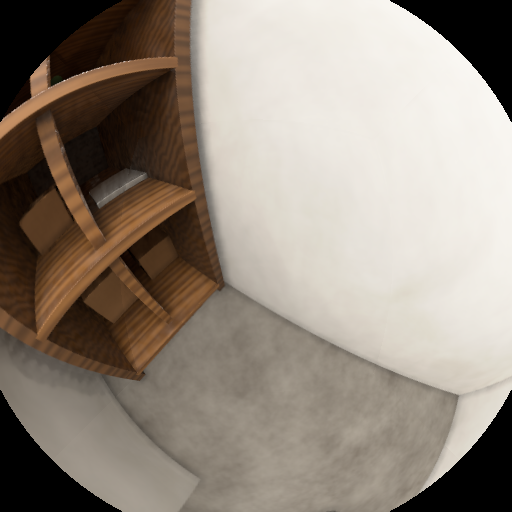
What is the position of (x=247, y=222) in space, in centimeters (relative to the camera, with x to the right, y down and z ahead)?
(-2.8, -10.9, 56.0)

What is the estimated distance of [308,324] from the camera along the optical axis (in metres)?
0.778

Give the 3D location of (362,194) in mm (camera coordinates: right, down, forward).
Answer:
(216, -125, 292)

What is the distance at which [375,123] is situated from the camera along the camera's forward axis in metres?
0.186

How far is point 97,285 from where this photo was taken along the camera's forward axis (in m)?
0.570

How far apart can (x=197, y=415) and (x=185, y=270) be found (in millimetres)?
798

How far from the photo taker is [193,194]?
0.509 metres

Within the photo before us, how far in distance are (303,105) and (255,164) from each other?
0.193 m

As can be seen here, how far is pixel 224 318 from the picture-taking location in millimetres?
874

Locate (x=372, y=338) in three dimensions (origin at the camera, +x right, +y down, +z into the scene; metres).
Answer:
(0.486, 0.344, 0.554)

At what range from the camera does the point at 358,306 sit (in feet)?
1.636

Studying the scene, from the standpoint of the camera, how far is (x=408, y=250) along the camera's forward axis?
0.944 ft

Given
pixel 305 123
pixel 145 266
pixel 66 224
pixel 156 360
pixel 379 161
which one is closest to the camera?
pixel 379 161

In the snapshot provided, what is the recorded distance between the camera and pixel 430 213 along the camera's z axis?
0.210 metres

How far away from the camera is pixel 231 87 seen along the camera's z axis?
26.6cm

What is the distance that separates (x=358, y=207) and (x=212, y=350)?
0.842 metres

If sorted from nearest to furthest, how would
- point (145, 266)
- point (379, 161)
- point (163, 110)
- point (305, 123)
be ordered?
1. point (379, 161)
2. point (305, 123)
3. point (163, 110)
4. point (145, 266)

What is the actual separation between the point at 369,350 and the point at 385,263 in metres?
0.555

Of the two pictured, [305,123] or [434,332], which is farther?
[434,332]

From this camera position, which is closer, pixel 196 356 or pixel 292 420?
pixel 292 420

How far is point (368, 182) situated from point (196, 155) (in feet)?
1.504

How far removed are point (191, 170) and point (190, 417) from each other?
3.322ft
